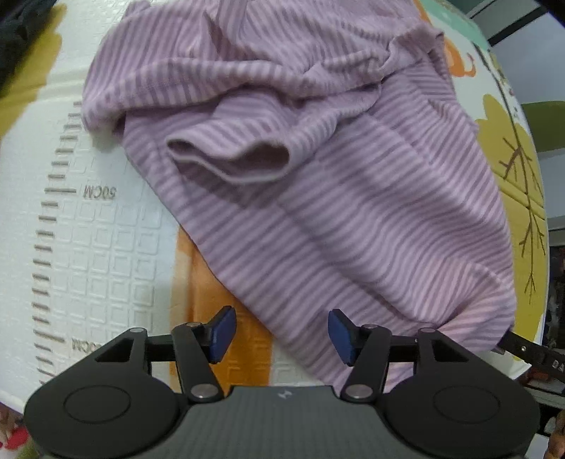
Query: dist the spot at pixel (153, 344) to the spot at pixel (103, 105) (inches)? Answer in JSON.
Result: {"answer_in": 5.7}
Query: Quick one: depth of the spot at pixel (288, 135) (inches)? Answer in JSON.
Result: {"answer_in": 5.0}
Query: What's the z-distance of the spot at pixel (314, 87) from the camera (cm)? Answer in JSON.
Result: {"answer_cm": 14.1}
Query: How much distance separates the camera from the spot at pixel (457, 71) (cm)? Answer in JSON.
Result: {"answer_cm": 23.3}
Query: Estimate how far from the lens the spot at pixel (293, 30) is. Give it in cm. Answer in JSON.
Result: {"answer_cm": 14.2}
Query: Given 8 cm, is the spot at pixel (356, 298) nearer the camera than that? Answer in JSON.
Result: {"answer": false}
